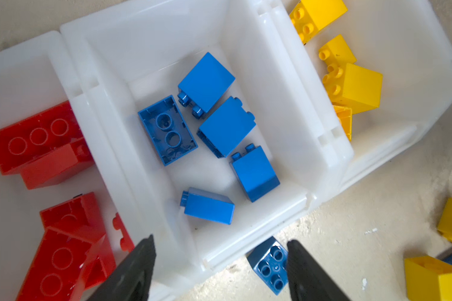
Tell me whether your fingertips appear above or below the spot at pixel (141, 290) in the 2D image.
In the 2D image, the fingertips are above the spot at pixel (141, 290).
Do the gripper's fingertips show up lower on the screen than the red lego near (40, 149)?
Yep.
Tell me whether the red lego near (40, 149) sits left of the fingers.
Yep.
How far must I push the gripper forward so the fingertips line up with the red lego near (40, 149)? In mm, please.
Around 80 millimetres forward.
